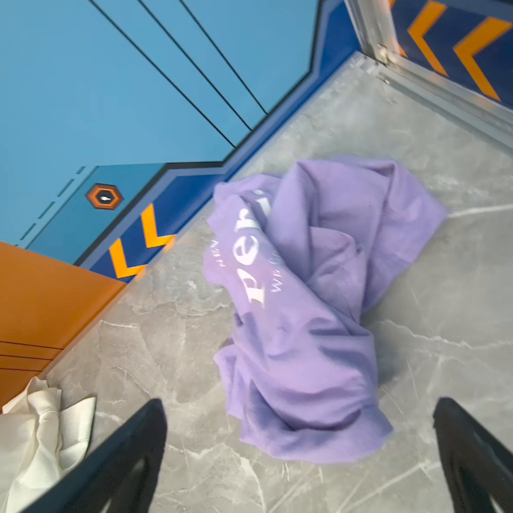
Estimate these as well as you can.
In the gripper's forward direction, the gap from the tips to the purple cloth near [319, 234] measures 0.181 m.
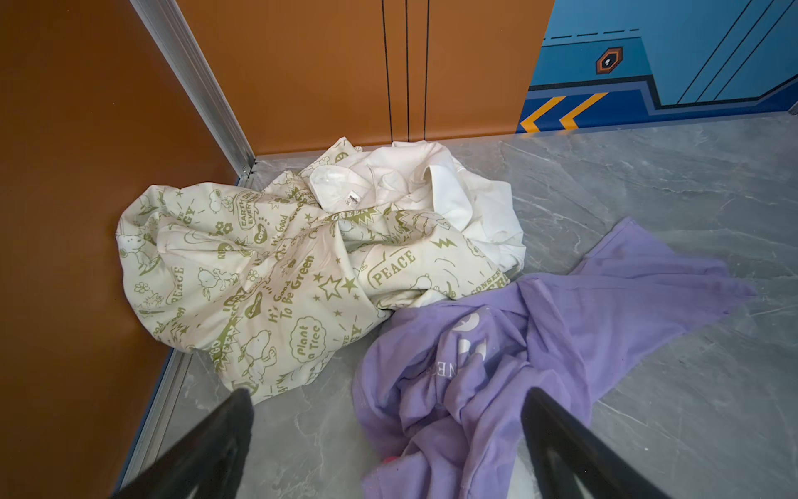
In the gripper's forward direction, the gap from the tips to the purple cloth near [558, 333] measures 0.167 m.
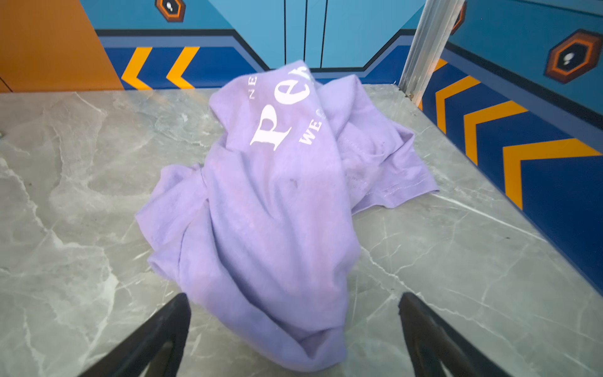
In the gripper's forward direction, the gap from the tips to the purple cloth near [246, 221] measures 0.057 m.
